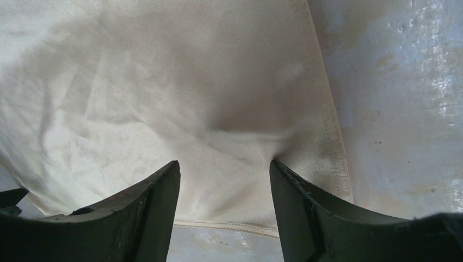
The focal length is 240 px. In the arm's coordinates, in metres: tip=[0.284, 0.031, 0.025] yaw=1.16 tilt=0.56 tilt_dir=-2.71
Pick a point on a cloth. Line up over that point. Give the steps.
Cloth: at (147, 83)
Spot straight below the gripper: (234, 153)
Offset right in the image ≈ -0.065 m
Offset up in the image ≈ 0.041 m
Image right, in the arm's axes = (cos(yaw), sin(yaw)) = (cos(1.16), sin(1.16)) = (0.399, 0.917)
Image up, in the arm's axes = (-sin(yaw), cos(yaw)) = (-0.917, 0.399)
Move = offset right × image right + offset up × image up = -0.065 × (0.399, 0.917) + 0.041 × (-0.917, 0.399) = (-0.064, -0.043) m
New position = tip + move = (0.284, 0.031) + (-0.064, -0.043) = (0.220, -0.012) m
Distance to move = √((-0.064)² + (-0.043)²) = 0.077 m
Lined up to begin with (within 0.02 m)? 0.077 ≥ 0.02, so no
